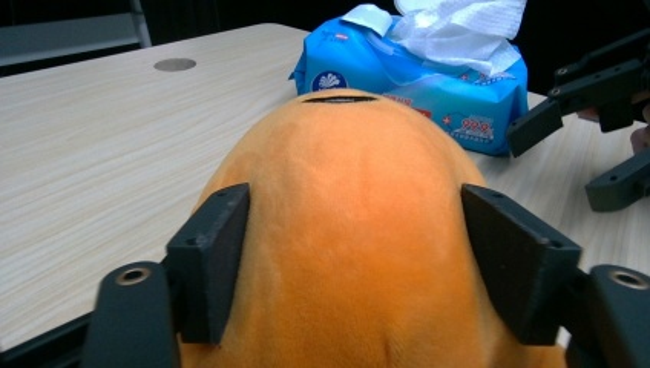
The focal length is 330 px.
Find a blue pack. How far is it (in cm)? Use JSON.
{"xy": [472, 103], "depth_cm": 26.2}
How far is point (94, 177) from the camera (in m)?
0.235
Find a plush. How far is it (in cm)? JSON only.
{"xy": [362, 295], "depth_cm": 7.4}
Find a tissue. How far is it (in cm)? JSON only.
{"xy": [457, 32], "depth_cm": 27.5}
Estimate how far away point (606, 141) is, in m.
0.318
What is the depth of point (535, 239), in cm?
6.9
